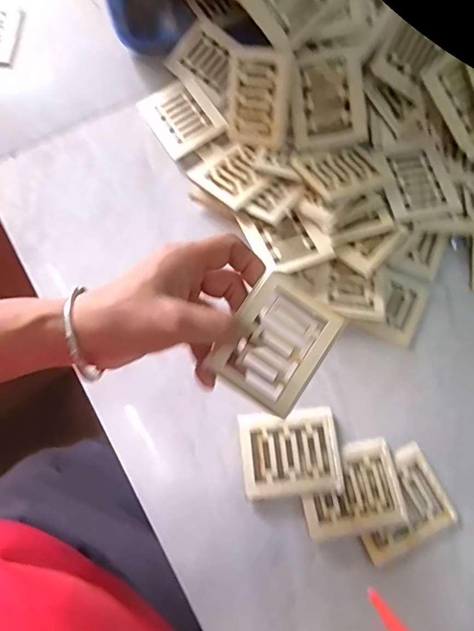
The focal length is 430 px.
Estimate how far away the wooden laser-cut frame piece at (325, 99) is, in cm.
40.2
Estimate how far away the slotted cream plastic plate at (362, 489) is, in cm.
35.1
